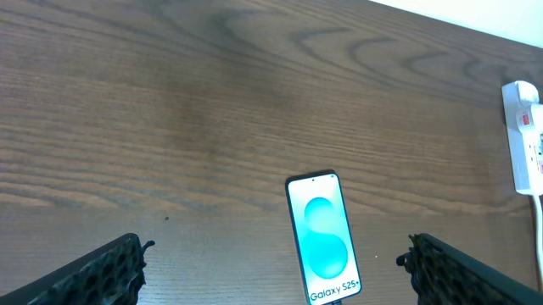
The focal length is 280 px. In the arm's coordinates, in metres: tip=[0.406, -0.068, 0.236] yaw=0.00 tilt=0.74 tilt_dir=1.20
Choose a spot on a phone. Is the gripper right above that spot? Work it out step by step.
Phone: pixel (333, 283)
Spot straight below the gripper: (207, 225)
Error right in the image ~ 0.156 m
Error up in the image ~ -0.069 m
Image right, in the arm's axes = (cos(yaw), sin(yaw)) = (cos(0.00), sin(0.00)) = (1.000, 0.000)
Image up, in the arm's axes = (-sin(yaw), cos(yaw)) = (0.000, 1.000)
Move = error right * image right + error up * image up = 0.156 * (1.000, 0.000) + (-0.069) * (0.000, 1.000) = (0.156, -0.069) m
Goal = tip + move = (0.406, -0.068) + (0.156, -0.069) = (0.562, -0.137) m
Distance to move = sqrt(0.156**2 + (-0.069)**2) = 0.171 m
Lined up (within 0.02 m)? 0.171 >= 0.02, so no
